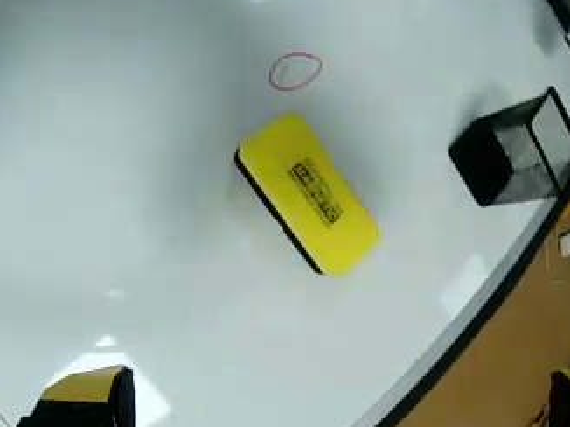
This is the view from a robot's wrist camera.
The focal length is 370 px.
[request] How wide is the yellow rectangular block eraser at [285, 163] where the fingers would close on it?
[reply] 0.052 m
[request] What would a ruler say the yellow rectangular block eraser at [285, 163] is, lengthwise?
[reply] 0.108 m
